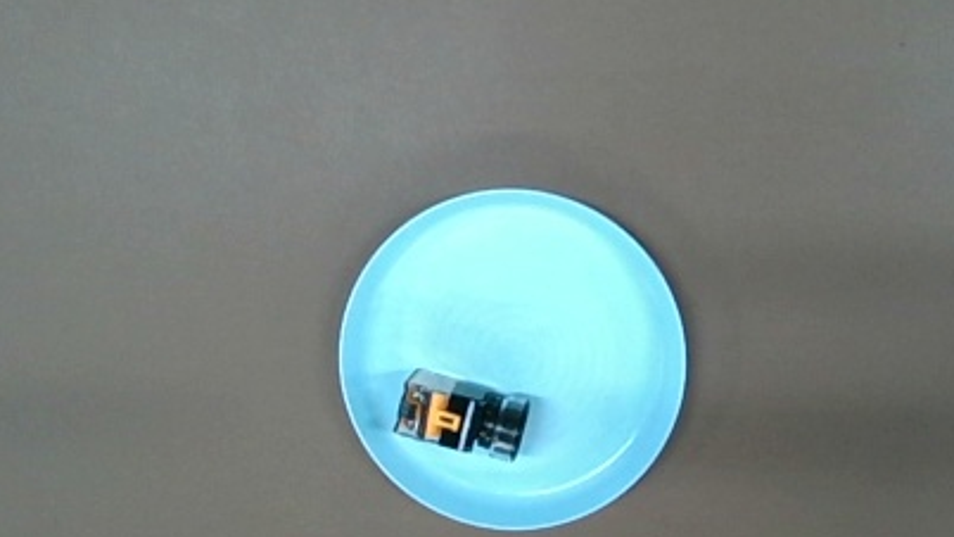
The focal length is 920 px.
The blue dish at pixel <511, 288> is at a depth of 49.7 centimetres.
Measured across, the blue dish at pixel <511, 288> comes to 18.5 centimetres.
